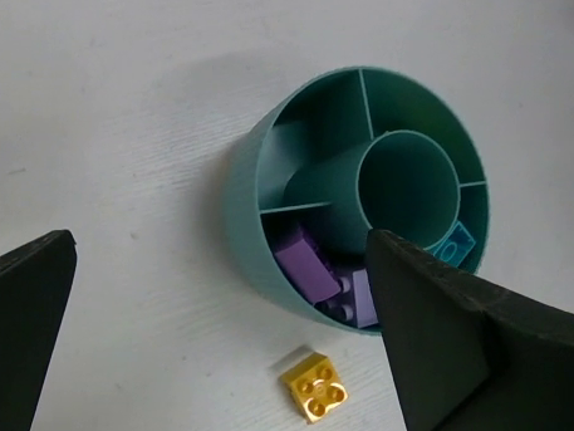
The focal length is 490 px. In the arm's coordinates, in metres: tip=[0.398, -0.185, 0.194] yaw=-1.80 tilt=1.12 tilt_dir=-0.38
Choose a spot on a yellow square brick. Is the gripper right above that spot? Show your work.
Yellow square brick: pixel (314, 385)
Where the gripper would land: (146, 268)
Error right in the image ≈ 0.109 m
Error up in the image ≈ -0.076 m
Image right, in the arm's axes = (cos(yaw), sin(yaw)) = (cos(-1.80), sin(-1.80)) = (-0.227, -0.974)
Image up, in the arm's axes = (-sin(yaw), cos(yaw)) = (0.974, -0.227)
Move = error right * image right + error up * image up = 0.109 * (-0.227, -0.974) + (-0.076) * (0.974, -0.227) = (-0.099, -0.089) m
Goal = tip + move = (0.398, -0.185) + (-0.099, -0.089) = (0.299, -0.274) m
Length of the move = sqrt((-0.099)^2 + (-0.089)^2) = 0.133 m
Lined up (within 0.02 m)? 0.133 >= 0.02, so no
